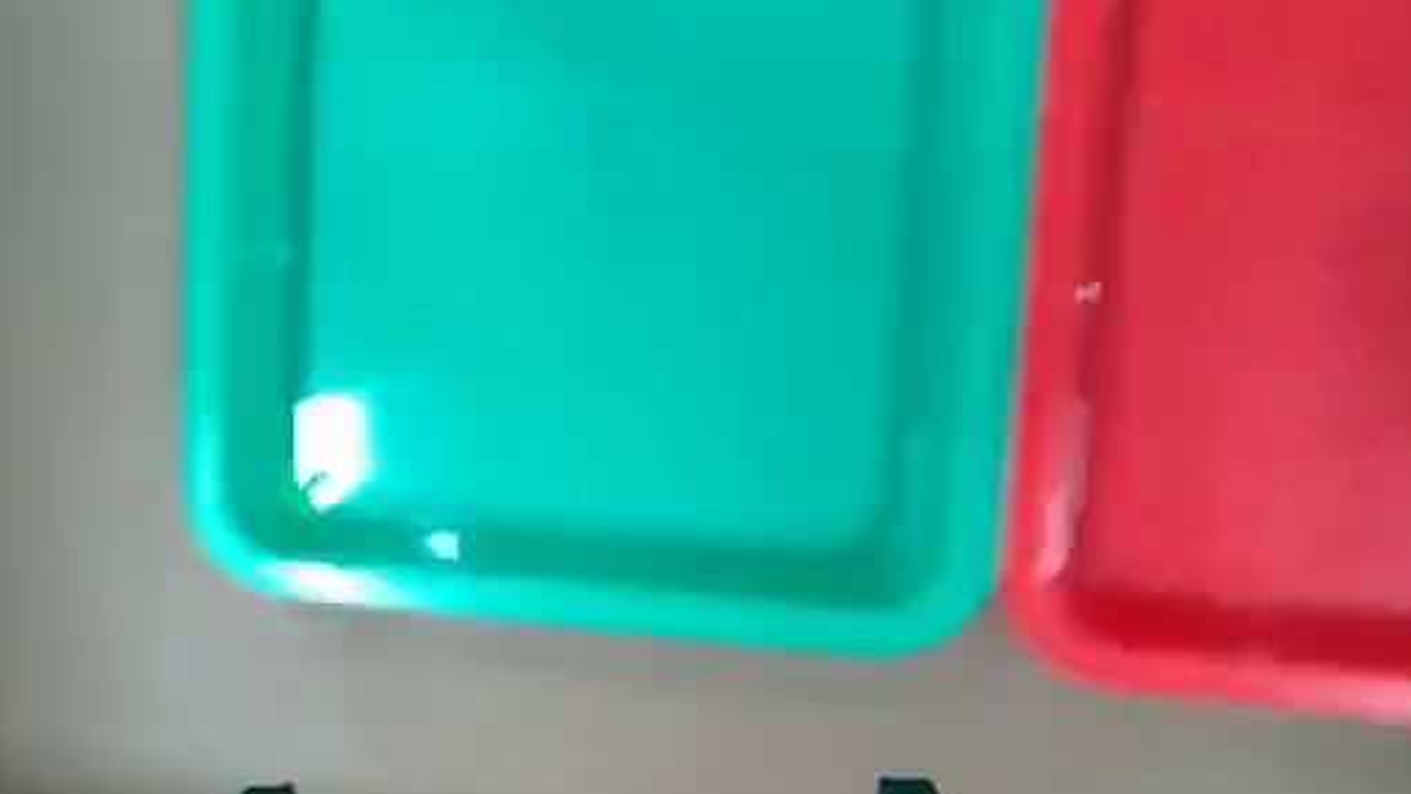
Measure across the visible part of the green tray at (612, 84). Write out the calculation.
True size ≈ 26.0 cm
Edge pixels: (189, 188), (1021, 204)
Apparent size = sqrt((1021 - 189)^2 + (204 - 188)^2) = 832 px
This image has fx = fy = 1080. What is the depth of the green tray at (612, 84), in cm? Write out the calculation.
Depth = focal length * true size / apparent size = 1080 * 26.0 / 832 = 33.8 cm
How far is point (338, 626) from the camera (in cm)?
38.4
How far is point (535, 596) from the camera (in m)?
0.337
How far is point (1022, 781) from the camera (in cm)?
35.0
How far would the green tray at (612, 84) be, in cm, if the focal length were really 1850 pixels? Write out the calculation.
Depth = focal length * true size / apparent size = 1850 * 26.0 / 832 = 57.8 cm
